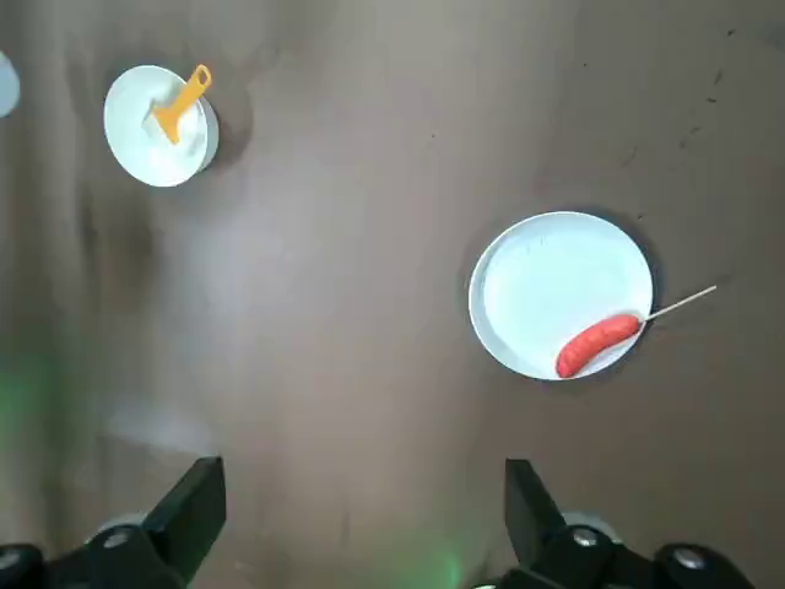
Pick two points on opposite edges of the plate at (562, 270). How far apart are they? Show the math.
Physical size ≈ 18.2 cm
Edge pixels: (482, 342), (627, 236)
Size in pixels = √((627 − 482)² + (342 − 236)²) = 180 px
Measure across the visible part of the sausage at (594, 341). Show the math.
Physical size ≈ 9.5 cm
Edge pixels: (555, 368), (634, 315)
Size in pixels = √((634 − 555)² + (368 − 315)²) = 95 px
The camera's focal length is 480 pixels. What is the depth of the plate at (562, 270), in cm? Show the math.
Distance from the camera = focal length × physical size ÷ size in pixels = 480 × 18.2 ÷ 180 = 48.5 cm
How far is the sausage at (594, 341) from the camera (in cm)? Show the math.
Distance from the camera = focal length × physical size ÷ size in pixels = 480 × 9.5 ÷ 95 = 48.0 cm
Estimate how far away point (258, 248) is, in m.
0.556
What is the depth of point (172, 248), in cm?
57.6
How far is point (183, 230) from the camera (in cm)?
56.6
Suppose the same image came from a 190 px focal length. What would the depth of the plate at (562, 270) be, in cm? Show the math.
Distance from the camera = focal length × physical size ÷ size in pixels = 190 × 18.2 ÷ 180 = 19.2 cm
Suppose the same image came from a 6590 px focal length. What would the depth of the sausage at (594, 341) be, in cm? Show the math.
Distance from the camera = focal length × physical size ÷ size in pixels = 6590 × 9.5 ÷ 95 = 659.0 cm
